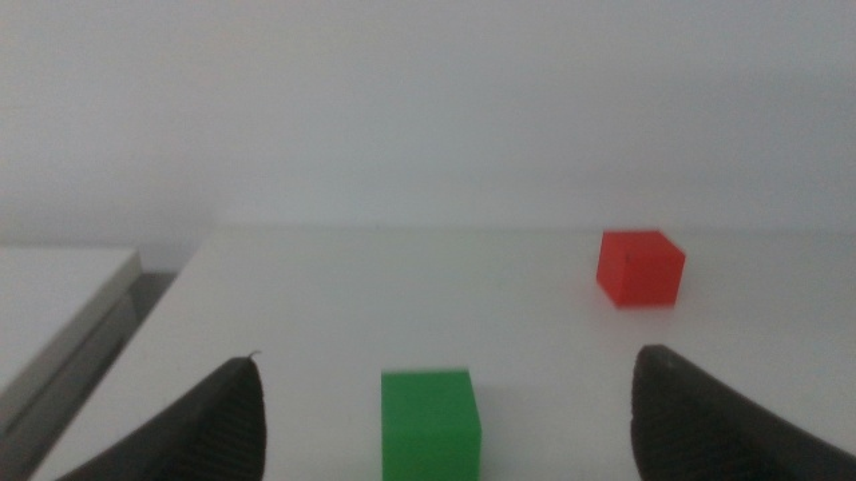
To center the green cube at (430, 422) on the tool axis, the gripper moves 0.4 cm to the left and 12.8 cm down.
The forward distance from the fingertips along the approach axis to the green cube at (430, 422) is 15.0 cm.
